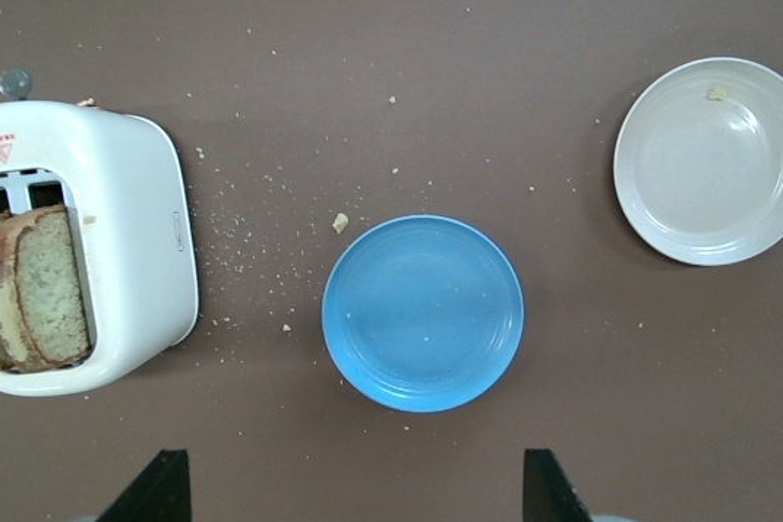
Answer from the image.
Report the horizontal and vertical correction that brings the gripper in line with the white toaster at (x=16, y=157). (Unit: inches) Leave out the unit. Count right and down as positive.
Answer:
[-10.3, -4.2]
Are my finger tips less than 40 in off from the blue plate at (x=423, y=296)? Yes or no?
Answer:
Yes.
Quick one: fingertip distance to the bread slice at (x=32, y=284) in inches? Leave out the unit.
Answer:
12.4
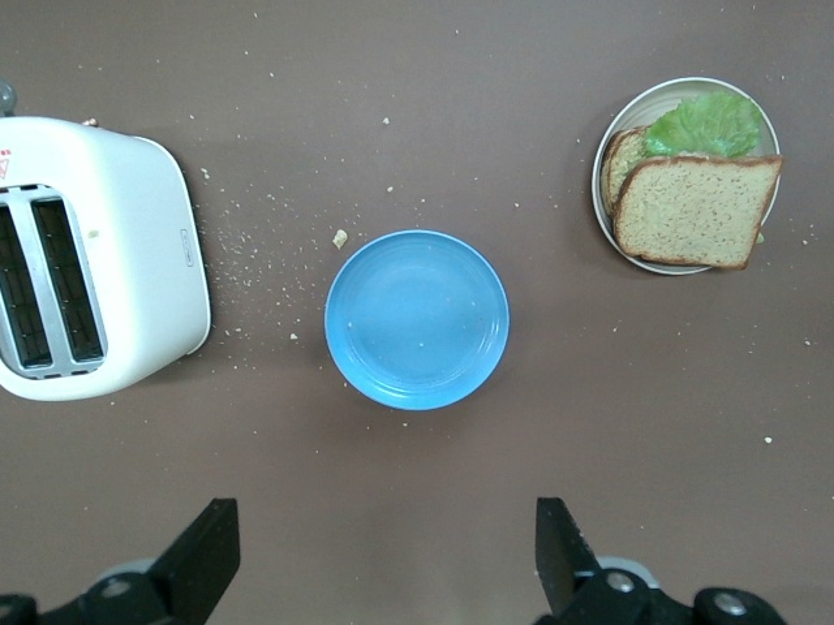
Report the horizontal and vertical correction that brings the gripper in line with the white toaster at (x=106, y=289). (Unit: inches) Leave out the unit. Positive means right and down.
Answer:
[-9.2, -2.5]
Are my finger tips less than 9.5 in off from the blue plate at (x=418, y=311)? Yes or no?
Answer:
No.
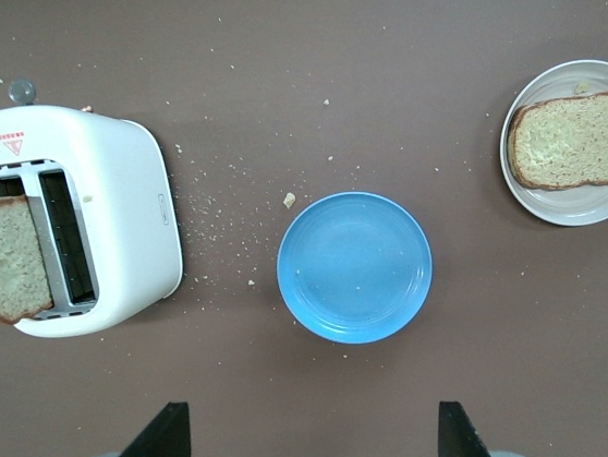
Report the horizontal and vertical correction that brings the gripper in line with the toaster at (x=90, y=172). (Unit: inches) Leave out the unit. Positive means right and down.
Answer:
[-8.8, -4.5]
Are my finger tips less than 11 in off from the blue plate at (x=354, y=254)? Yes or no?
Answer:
No.
